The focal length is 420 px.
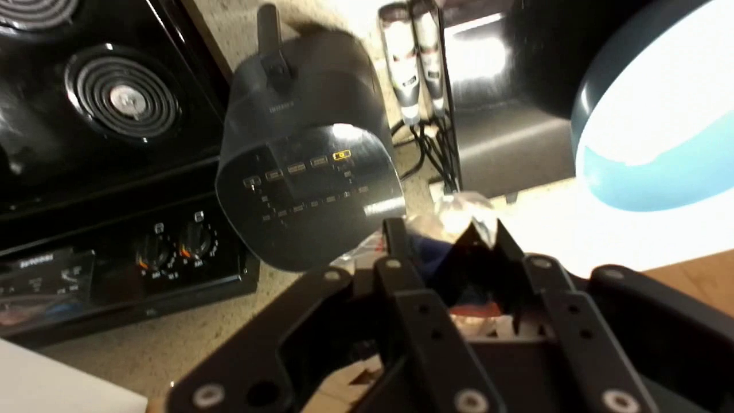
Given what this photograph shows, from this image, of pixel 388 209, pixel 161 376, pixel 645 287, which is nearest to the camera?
pixel 645 287

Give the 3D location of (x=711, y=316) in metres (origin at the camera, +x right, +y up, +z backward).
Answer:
(0.084, -0.027, -0.103)

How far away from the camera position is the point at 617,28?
48.7cm

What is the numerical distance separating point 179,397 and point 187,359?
711mm

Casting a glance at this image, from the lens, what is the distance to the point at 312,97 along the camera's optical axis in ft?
1.820

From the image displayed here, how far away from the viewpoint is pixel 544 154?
606 mm

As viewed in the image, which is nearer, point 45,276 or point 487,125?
point 487,125

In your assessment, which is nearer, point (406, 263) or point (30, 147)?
point (406, 263)

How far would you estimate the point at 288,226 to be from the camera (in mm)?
616

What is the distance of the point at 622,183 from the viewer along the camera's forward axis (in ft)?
1.907

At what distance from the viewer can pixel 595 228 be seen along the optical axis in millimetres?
725

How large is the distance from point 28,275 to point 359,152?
2.068 feet

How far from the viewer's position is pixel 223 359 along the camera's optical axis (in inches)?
3.48

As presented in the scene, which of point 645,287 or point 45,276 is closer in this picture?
point 645,287

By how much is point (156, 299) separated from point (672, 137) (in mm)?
792

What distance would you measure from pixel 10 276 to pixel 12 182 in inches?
6.94

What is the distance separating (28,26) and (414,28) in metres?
0.573

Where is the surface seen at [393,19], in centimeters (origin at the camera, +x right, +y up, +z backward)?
(3.8, 29.7, -66.4)

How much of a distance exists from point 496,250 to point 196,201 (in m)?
0.674

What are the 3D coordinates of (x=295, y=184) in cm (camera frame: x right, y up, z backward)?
(-10.0, 3.0, -56.5)

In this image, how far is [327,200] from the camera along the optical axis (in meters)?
0.590

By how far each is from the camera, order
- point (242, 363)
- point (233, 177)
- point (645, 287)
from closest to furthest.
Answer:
point (242, 363) < point (645, 287) < point (233, 177)

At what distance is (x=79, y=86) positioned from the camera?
676mm
